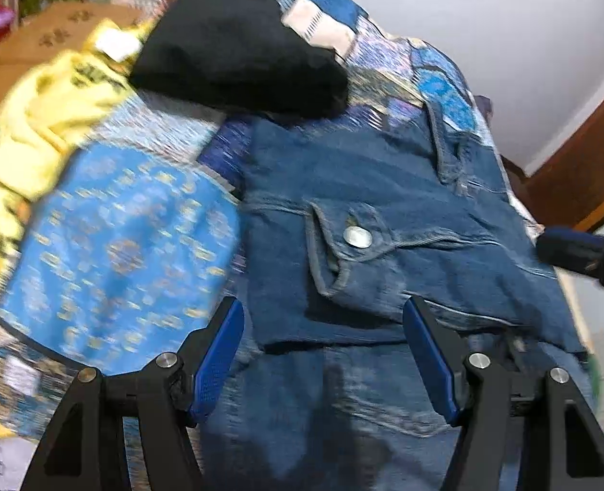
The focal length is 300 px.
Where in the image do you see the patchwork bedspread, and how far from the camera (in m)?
(122, 254), 0.204 m

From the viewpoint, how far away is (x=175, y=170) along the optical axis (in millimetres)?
244

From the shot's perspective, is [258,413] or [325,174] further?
[325,174]

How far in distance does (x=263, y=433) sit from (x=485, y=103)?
5.994 ft

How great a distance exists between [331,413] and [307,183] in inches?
7.13

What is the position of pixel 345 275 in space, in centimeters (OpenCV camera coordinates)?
(3.0, 2.1, 20.1)

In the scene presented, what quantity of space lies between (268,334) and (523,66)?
1.989 m

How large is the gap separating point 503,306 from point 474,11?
1629 millimetres

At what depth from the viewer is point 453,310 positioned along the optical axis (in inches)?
7.69

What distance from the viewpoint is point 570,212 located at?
4.479ft

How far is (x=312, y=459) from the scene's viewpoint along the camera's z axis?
0.134 m

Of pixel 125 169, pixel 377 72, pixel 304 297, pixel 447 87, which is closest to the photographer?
pixel 304 297

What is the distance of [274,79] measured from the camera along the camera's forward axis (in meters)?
0.274

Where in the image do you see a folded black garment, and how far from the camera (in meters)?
(237, 52), 0.254 meters

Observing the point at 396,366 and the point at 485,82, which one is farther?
the point at 485,82

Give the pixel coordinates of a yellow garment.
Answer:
[35,119]

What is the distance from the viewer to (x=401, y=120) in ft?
1.193

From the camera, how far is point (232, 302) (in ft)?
0.365

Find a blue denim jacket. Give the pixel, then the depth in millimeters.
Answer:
(371, 215), 238 millimeters

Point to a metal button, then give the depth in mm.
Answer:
[357, 237], 219 mm

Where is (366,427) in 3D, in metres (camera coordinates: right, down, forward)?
(0.035, 0.106, 0.144)

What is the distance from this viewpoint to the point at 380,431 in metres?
0.141
